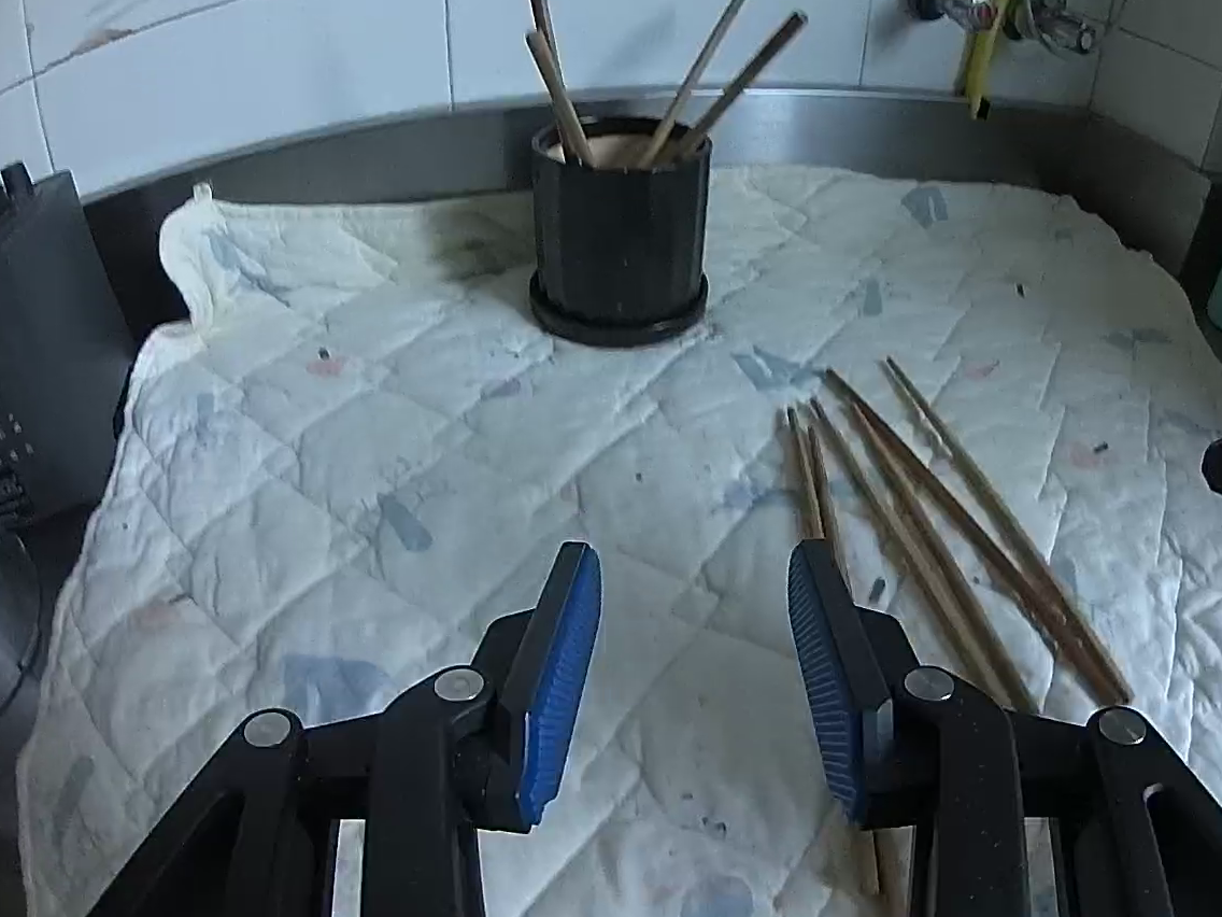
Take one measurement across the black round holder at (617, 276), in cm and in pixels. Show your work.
True size ≈ 9.8 cm
Edge pixels: (536, 235), (704, 239)
Size in pixels = sqrt((704 - 536)^2 + (239 - 235)^2) = 168 px
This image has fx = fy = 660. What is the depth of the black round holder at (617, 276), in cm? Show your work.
Depth = focal length * true size / size in pixels = 660 * 9.8 / 168 = 38.5 cm
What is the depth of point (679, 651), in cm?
23.8
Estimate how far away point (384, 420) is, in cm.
32.6
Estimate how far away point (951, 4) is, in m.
0.437
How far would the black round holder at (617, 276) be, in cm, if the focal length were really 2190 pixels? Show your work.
Depth = focal length * true size / size in pixels = 2190 * 9.8 / 168 = 127.8 cm
